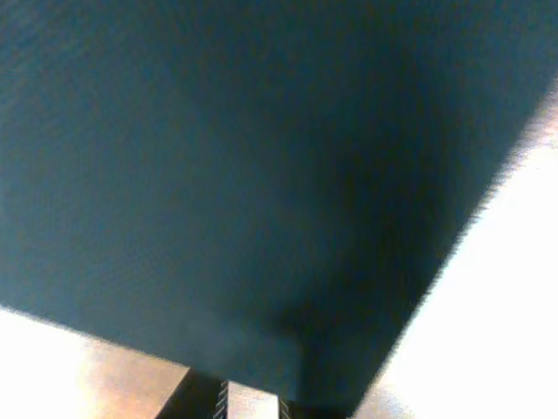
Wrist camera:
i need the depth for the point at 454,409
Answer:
171 mm
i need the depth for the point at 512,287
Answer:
145 mm
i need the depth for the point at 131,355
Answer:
174 mm
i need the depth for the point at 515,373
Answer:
160 mm
